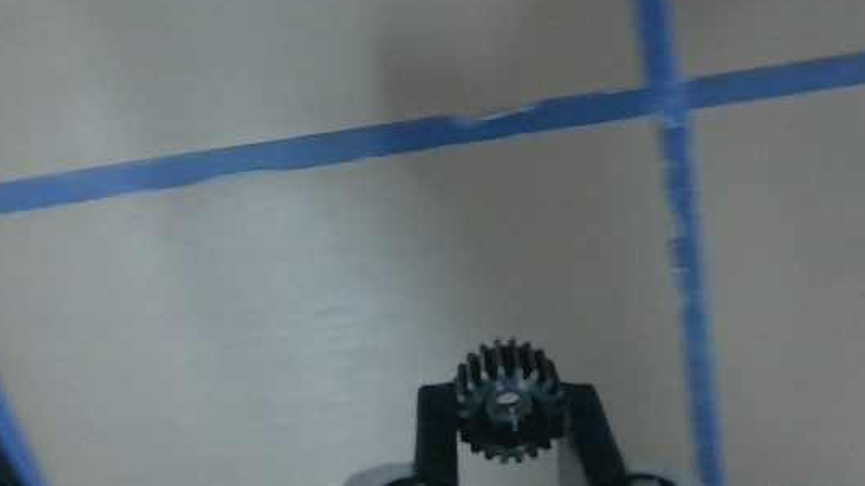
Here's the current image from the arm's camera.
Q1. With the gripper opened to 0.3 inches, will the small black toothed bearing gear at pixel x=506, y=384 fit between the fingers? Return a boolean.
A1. False

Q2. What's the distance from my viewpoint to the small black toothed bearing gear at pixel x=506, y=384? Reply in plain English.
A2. Looks like 5.9 inches.

